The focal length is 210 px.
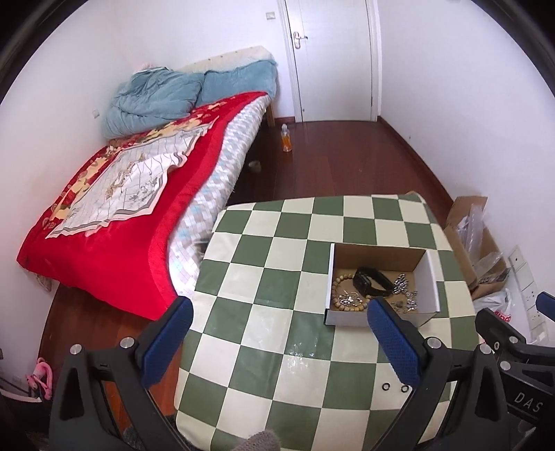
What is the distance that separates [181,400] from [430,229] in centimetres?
64.3

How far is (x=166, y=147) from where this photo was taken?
3.000ft

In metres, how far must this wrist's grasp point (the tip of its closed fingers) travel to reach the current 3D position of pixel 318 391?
0.251

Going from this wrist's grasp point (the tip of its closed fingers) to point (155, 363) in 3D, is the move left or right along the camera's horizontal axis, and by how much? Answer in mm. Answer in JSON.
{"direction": "left", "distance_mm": 49}

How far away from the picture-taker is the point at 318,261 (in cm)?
42.3

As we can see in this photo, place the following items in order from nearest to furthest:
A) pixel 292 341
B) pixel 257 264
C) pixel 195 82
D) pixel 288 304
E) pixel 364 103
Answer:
1. pixel 292 341
2. pixel 288 304
3. pixel 257 264
4. pixel 195 82
5. pixel 364 103

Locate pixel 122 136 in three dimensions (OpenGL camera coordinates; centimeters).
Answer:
(-142.9, 89.6, -139.1)

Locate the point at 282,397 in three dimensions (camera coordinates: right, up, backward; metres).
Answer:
(0.006, -0.250, -0.260)

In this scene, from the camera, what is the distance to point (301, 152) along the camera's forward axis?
1.662 metres

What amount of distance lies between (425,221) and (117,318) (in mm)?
1394

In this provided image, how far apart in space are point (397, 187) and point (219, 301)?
4.301 feet

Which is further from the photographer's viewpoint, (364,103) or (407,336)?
(364,103)

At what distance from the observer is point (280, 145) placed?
1780 mm

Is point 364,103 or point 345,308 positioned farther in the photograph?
point 364,103

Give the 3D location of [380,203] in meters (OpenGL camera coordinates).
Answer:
(0.264, 0.084, -0.506)

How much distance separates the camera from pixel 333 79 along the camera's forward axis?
68.10 inches

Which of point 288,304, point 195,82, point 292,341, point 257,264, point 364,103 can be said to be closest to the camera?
point 292,341

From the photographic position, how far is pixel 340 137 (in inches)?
70.53

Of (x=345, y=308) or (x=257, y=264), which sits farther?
(x=257, y=264)

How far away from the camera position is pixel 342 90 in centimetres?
181.2

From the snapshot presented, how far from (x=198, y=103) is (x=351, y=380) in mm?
2163

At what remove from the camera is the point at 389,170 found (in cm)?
136.1

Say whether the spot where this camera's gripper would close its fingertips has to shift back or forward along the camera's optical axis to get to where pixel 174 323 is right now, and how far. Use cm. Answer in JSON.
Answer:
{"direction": "back", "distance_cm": 4.5}

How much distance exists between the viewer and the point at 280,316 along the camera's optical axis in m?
0.356

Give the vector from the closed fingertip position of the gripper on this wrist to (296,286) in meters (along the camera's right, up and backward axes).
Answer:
(0.033, -0.062, -0.261)

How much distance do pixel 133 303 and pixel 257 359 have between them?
51.8cm

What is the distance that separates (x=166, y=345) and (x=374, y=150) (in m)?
1.896
